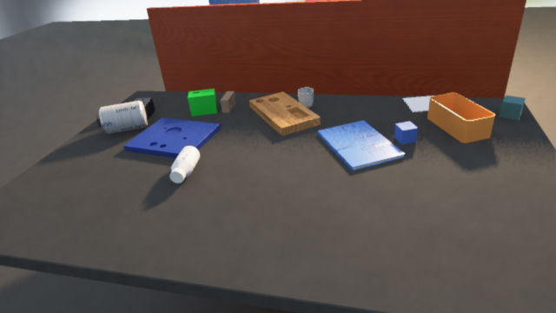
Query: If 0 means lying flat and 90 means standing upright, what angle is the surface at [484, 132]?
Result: about 90 deg
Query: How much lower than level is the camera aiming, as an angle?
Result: about 31 deg
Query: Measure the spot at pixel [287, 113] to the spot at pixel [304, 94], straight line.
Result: about 88 mm
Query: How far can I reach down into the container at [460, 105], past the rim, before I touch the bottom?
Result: about 54 mm
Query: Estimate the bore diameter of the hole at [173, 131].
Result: about 43 mm
